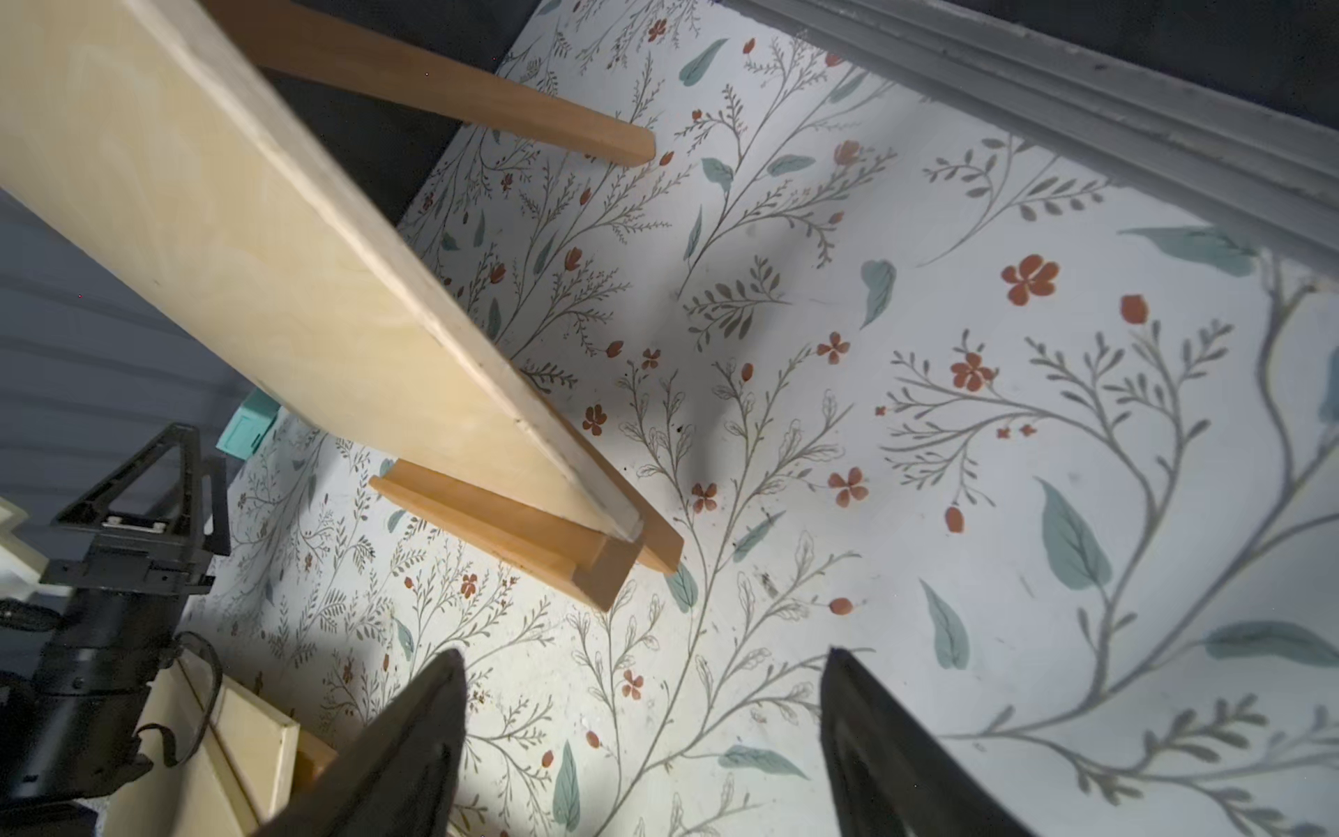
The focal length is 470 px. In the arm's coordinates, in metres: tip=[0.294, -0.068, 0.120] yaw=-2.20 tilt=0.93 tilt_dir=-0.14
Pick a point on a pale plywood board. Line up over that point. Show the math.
Pale plywood board: at (155, 152)
Spot straight below the gripper: (802, 633)
Offset right in the picture ≈ -0.077 m
Offset up in the picture ≈ 0.099 m
Picture right, in the arm's axes = (cos(yaw), sin(yaw)) = (cos(-2.20), sin(-2.20)) = (-0.589, -0.808)
Picture up, in the arm's axes = (-sin(yaw), cos(yaw)) = (0.808, -0.589)
Move = offset right * picture right + offset up * picture up = -0.077 * (-0.589, -0.808) + 0.099 * (0.808, -0.589) = (0.125, 0.004) m
New position = tip + move = (0.294, -0.068) + (0.125, 0.004) = (0.419, -0.064) m
Distance to move = sqrt(0.125^2 + 0.004^2) = 0.125 m
Already lined up (within 0.02 m)? 0.125 >= 0.02, so no
